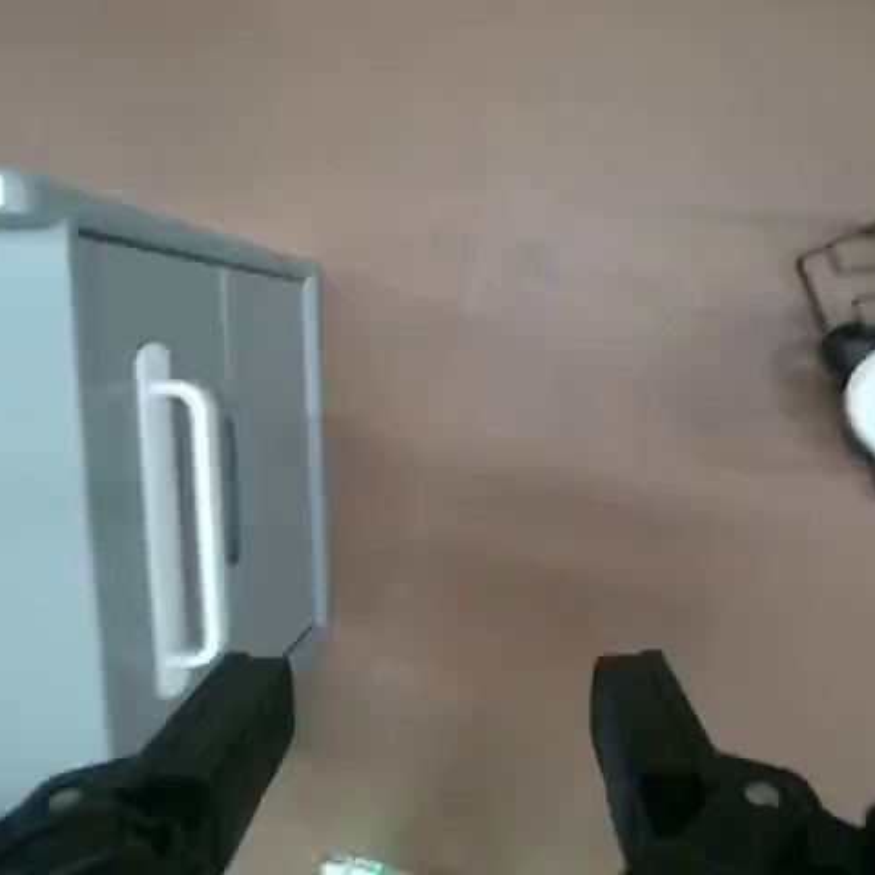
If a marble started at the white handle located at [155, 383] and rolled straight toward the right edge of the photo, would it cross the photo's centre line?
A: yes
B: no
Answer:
A
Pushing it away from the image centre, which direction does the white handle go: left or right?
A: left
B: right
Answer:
A
